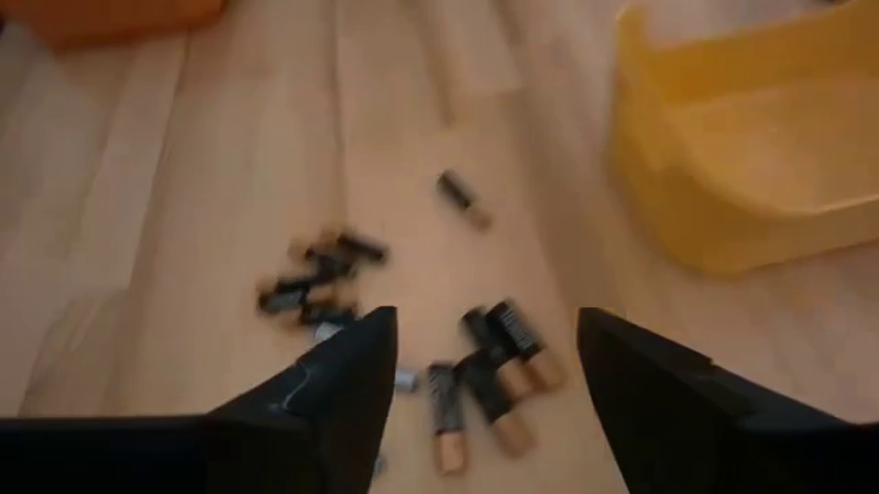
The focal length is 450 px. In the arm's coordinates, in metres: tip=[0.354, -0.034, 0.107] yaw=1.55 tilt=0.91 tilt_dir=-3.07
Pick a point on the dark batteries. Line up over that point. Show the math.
Dark batteries: pixel (484, 360)
Spot straight below the gripper: (495, 416)
Offset right in the picture ≈ -0.004 m
Offset up in the picture ≈ 0.026 m
Picture right, in the arm's axes = (cos(yaw), sin(yaw)) = (cos(1.55), sin(1.55)) = (0.021, 1.000)
Picture up, in the arm's axes = (-sin(yaw), cos(yaw)) = (-1.000, 0.021)
Move = offset right × picture right + offset up × picture up = -0.004 × (0.021, 1.000) + 0.026 × (-1.000, 0.021) = (-0.026, -0.003) m
Goal = tip + move = (0.354, -0.034) + (-0.026, -0.003) = (0.328, -0.037) m
Distance to move = √((-0.026)² + (-0.003)²) = 0.026 m
Lined up to begin with (within 0.02 m)? 0.026 ≥ 0.02, so no
